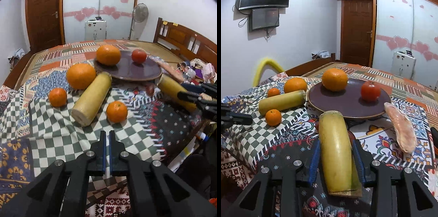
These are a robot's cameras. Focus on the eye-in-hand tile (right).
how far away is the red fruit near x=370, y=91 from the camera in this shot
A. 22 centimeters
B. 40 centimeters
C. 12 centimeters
A. 22 centimeters
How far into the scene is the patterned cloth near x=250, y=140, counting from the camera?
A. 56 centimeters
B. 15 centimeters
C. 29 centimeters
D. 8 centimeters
B. 15 centimeters
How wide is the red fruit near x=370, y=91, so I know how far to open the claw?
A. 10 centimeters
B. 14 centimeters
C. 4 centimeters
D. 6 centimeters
C. 4 centimeters
